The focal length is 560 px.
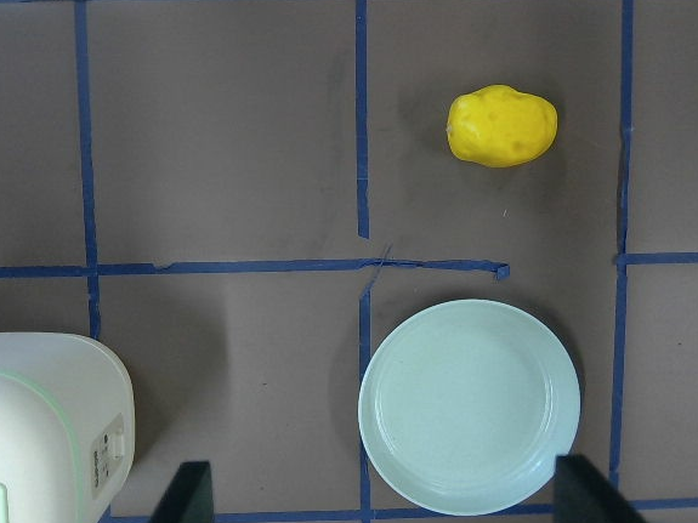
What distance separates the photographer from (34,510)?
340 mm

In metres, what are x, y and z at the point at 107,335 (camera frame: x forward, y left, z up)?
(0.511, 0.221, -0.068)

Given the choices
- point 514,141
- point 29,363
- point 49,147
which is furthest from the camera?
point 49,147

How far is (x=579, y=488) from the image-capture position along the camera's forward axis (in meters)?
0.131

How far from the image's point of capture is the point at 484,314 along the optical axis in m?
0.509

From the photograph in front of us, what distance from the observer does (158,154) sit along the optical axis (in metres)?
0.497

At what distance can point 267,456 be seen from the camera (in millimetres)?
527

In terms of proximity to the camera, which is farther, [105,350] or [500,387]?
[500,387]

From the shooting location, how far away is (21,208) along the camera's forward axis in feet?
1.628

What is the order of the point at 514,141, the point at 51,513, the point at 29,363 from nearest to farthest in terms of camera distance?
the point at 51,513
the point at 29,363
the point at 514,141

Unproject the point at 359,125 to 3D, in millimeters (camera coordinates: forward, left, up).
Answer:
(502, -10, 121)

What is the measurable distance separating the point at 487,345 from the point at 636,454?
0.610 feet

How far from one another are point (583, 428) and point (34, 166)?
559 millimetres

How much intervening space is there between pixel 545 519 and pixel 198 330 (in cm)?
37.8

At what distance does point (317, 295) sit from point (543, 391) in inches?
8.98

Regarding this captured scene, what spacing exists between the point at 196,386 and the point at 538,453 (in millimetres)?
325

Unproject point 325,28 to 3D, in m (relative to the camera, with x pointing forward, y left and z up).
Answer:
(0.492, 0.020, 0.205)

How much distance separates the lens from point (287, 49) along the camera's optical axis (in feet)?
1.617

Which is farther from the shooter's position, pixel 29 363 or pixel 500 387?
pixel 500 387

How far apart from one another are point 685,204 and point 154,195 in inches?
19.08

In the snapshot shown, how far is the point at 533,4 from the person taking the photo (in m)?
0.497

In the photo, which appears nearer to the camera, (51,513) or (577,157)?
(51,513)

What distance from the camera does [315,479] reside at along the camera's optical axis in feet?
1.741
